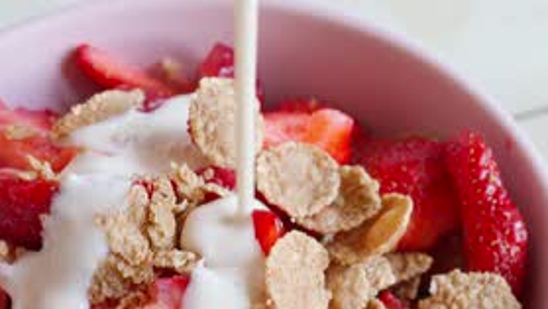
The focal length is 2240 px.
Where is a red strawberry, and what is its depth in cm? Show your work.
Position in the image: (488, 211)
Edges: (462, 132), (519, 296)
Apparent size = √((519 − 462)² + (296 − 132)²) = 174 px
Physical size ≈ 3.3 cm
Distance = focal length × physical size / apparent size = 2240 × 3.3 / 174 = 42.5 cm
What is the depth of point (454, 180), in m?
0.432
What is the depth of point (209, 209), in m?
0.405
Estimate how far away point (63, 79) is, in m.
0.449
